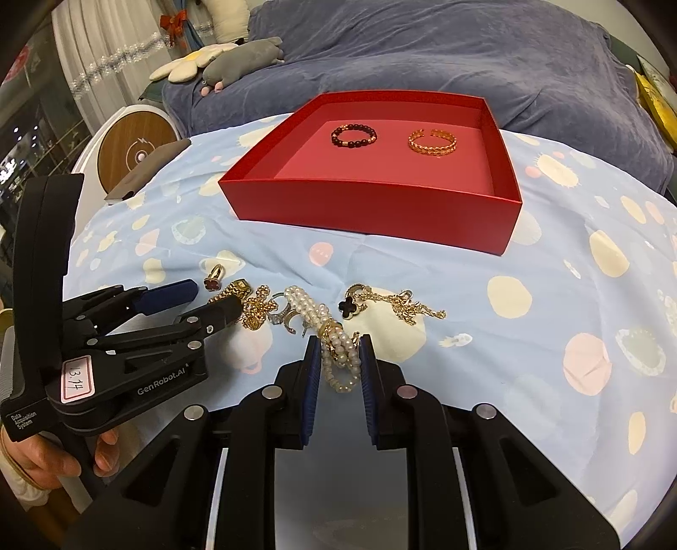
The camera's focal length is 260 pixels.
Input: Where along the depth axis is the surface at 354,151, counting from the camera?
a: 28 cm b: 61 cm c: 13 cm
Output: a: 28 cm
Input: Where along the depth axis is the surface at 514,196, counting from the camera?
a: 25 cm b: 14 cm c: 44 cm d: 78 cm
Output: b: 14 cm
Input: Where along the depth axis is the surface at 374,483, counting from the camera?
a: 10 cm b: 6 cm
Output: a: 10 cm
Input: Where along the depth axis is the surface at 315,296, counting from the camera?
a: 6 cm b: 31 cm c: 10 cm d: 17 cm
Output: d: 17 cm
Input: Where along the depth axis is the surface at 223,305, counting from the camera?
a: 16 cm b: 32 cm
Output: a: 16 cm
